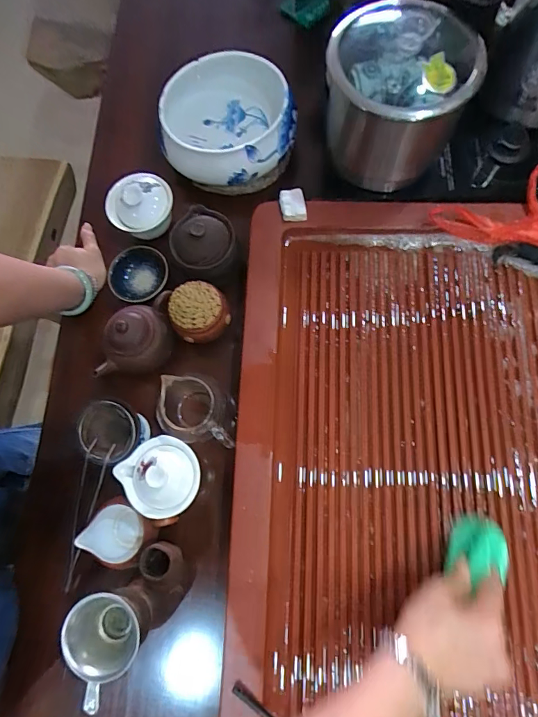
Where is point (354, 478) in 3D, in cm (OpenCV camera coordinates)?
(10.0, 14.0, 48.4)

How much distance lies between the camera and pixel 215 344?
636 mm

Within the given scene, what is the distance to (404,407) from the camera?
501 mm

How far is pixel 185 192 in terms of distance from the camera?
65.8cm

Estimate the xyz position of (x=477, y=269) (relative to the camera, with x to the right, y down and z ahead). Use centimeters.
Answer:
(27.4, -11.8, 54.5)

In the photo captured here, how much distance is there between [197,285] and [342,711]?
1.429ft

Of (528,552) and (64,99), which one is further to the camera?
(64,99)

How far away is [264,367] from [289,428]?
0.271ft

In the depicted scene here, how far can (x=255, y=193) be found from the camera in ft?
2.092

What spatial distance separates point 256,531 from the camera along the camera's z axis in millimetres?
467

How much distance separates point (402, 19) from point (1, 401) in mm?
1021

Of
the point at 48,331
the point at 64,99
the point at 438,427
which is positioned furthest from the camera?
the point at 64,99

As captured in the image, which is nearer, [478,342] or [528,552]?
[528,552]

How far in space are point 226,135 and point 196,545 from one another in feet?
1.926

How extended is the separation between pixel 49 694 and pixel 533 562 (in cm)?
57.2

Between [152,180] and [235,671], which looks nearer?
[235,671]

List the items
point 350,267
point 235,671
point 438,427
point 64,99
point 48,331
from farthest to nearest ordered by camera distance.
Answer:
point 64,99, point 48,331, point 350,267, point 438,427, point 235,671

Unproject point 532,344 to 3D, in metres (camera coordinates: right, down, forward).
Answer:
(0.328, -0.018, 0.516)

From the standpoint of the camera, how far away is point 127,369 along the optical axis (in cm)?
53.0

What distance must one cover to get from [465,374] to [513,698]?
337 millimetres

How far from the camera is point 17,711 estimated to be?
480 millimetres

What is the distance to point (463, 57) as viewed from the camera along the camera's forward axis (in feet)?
1.645

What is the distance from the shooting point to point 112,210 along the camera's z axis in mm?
567
